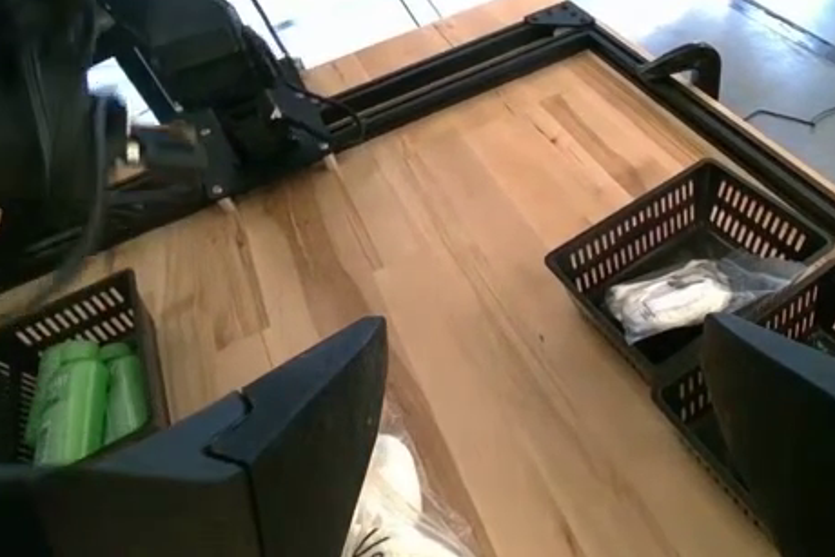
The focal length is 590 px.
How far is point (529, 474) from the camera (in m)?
0.355
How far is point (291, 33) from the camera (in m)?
2.609
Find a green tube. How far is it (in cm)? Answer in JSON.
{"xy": [71, 432], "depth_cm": 36.8}
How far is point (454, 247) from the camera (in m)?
0.488
